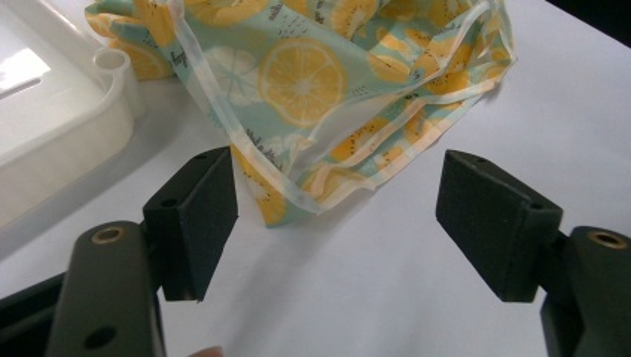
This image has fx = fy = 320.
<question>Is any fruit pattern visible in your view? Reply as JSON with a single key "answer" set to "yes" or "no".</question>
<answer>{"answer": "yes"}</answer>
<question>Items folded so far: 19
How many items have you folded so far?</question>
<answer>I have folded 19 items so far.</answer>
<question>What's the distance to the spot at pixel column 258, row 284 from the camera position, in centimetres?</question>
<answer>15.5 centimetres</answer>
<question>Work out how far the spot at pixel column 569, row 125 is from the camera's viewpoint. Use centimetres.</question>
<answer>26.2 centimetres</answer>
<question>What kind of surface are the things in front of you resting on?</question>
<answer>They are resting on a plain, pale white or light grey surface.</answer>
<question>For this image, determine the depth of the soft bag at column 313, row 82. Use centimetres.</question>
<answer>19.0 centimetres</answer>
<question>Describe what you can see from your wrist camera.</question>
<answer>A crumpled piece of thin material printed with yellow citrus slices on a pale blue-green background lies on a pale surface, with one corner pointing towards me. Part of a white plastic container is at the left edge. My two dark gripper fingers are open on either side of the view.</answer>
